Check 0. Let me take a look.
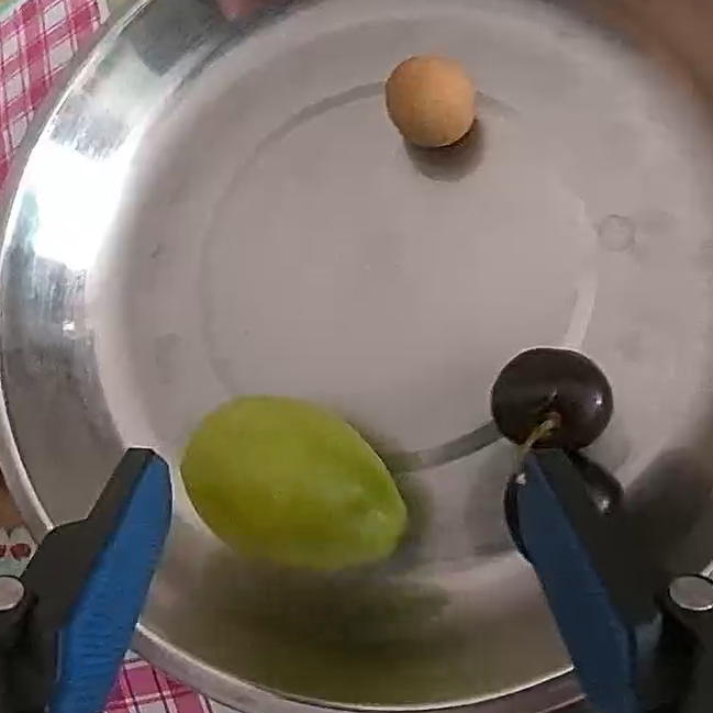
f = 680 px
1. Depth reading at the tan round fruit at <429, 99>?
174 mm
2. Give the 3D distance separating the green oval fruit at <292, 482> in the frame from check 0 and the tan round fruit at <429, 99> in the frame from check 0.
104 mm
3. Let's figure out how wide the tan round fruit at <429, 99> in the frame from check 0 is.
25 mm
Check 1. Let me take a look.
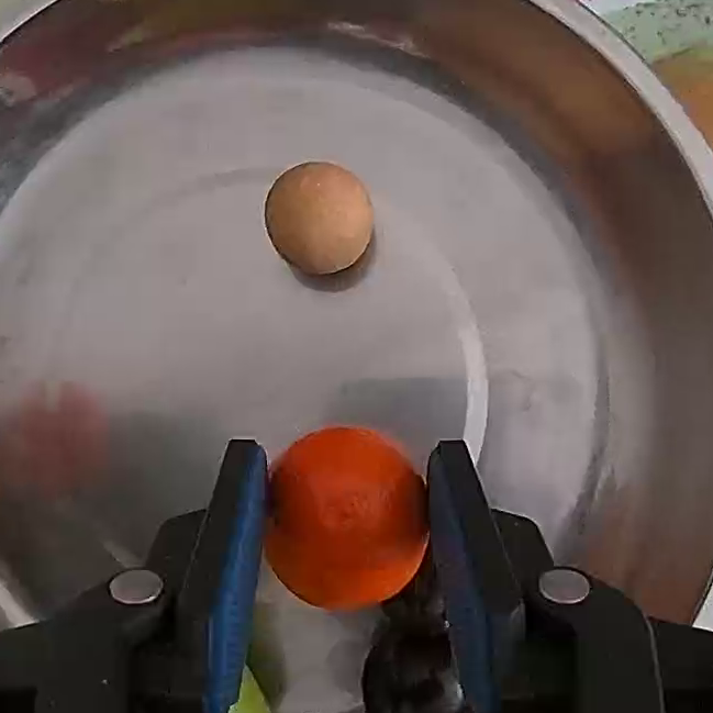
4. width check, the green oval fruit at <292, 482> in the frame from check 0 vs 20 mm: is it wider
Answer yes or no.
yes
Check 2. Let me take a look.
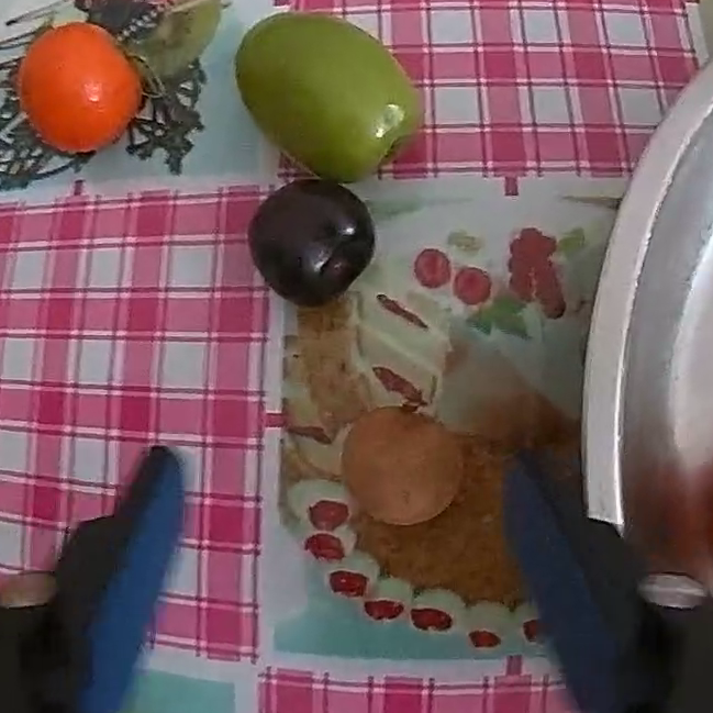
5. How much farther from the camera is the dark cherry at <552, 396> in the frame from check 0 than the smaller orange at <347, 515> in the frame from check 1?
23 mm
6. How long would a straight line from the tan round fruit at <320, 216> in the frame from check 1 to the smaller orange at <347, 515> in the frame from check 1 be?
66 mm
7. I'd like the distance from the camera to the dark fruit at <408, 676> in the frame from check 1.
131 mm
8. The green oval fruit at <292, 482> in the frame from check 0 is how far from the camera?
139 mm
